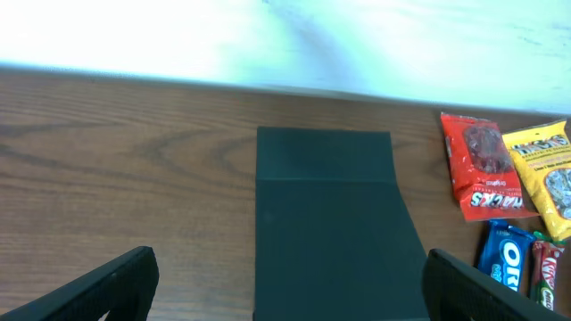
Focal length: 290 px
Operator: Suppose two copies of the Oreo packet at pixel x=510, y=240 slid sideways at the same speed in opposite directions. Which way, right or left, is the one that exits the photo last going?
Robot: Left.
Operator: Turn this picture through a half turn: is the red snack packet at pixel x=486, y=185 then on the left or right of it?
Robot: Left.
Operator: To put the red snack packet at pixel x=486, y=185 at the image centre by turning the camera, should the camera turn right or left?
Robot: Right.
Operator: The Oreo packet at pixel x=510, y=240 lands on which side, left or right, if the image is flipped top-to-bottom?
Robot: Right.
